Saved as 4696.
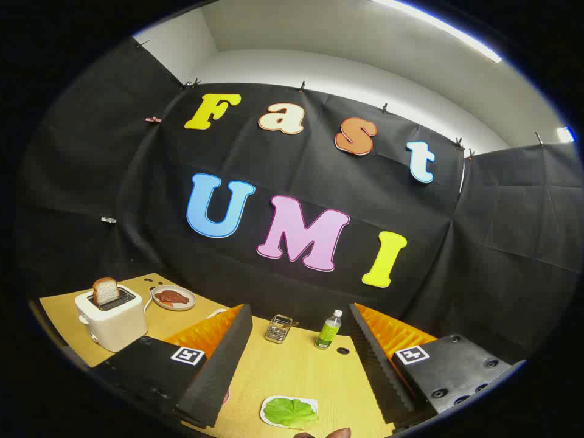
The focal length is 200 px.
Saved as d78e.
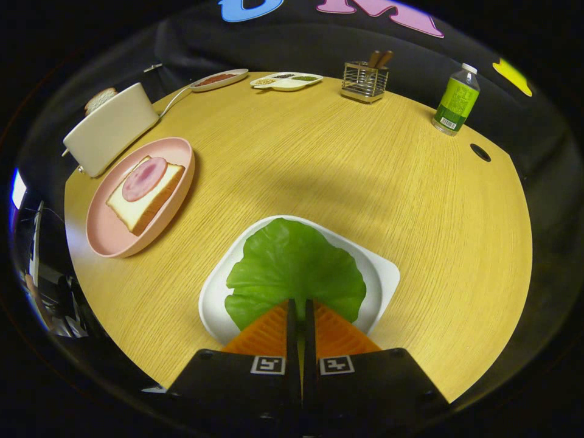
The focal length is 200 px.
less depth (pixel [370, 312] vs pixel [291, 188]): Pixel [370, 312].
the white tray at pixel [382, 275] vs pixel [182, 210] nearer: The white tray at pixel [382, 275].
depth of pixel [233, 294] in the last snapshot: 147 millimeters.
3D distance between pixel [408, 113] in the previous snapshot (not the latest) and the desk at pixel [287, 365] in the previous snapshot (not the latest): 1449 millimeters.
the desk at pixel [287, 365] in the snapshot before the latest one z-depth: 467 millimeters.
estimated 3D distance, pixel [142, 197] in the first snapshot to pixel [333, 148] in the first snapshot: 1064 millimeters.
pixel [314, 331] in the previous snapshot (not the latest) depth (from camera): 730 millimeters.
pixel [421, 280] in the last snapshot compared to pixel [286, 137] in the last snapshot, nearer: Pixel [421, 280] in the last snapshot.
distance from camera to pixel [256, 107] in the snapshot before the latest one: 890 millimeters.
